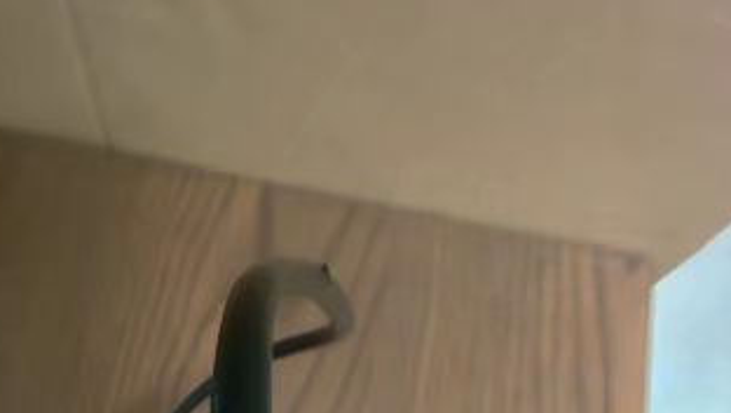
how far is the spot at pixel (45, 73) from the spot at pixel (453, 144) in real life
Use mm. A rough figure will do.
In the real scene, the spot at pixel (453, 144) and the spot at pixel (45, 73) are separated by 265 millimetres, point to point.
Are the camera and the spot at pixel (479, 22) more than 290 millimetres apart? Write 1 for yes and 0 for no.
1
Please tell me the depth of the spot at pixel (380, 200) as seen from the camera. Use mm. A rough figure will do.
The z-distance from the camera to the spot at pixel (380, 200) is 551 millimetres.
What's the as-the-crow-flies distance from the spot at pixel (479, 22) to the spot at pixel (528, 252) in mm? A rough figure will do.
Measured in 3D, the distance from the spot at pixel (479, 22) to the spot at pixel (528, 252) is 200 millimetres.
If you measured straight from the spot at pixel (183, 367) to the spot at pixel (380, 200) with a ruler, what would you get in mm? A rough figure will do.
The distance separating the spot at pixel (183, 367) and the spot at pixel (380, 200) is roughly 182 millimetres.
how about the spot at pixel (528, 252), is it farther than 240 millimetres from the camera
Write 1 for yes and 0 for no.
1
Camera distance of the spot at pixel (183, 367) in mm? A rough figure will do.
The estimated depth of the spot at pixel (183, 367) from the camera is 476 millimetres.
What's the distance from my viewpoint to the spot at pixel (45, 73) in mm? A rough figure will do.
The image puts the spot at pixel (45, 73) at a depth of 482 millimetres.
